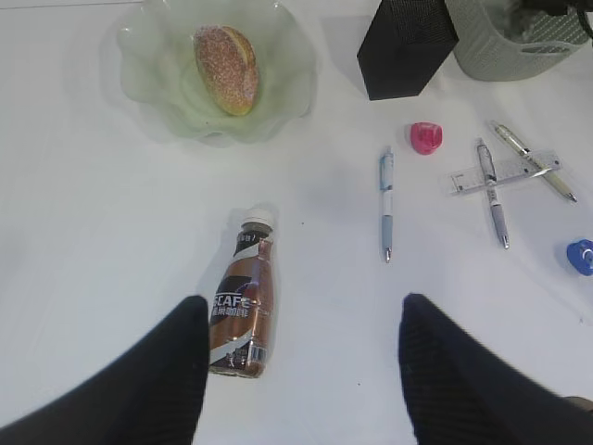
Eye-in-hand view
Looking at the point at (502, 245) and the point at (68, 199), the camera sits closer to the point at (68, 199).
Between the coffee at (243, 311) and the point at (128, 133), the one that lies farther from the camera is the point at (128, 133).
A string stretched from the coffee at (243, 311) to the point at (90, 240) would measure 181 mm.
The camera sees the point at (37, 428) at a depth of 65 mm.
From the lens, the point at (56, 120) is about 507 mm away.
